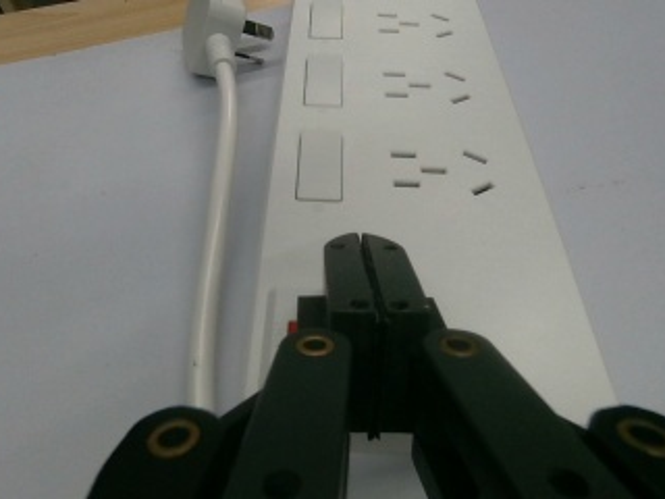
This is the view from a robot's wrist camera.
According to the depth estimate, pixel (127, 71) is 20.6cm from the camera.
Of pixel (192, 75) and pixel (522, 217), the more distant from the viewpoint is pixel (192, 75).
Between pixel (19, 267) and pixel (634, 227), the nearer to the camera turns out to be pixel (19, 267).
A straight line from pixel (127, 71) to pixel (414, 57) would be 13.1cm long.
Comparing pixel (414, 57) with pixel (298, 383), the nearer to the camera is pixel (298, 383).
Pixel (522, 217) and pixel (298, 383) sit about 9.8cm from each other.
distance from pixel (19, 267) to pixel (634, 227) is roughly 21.3cm
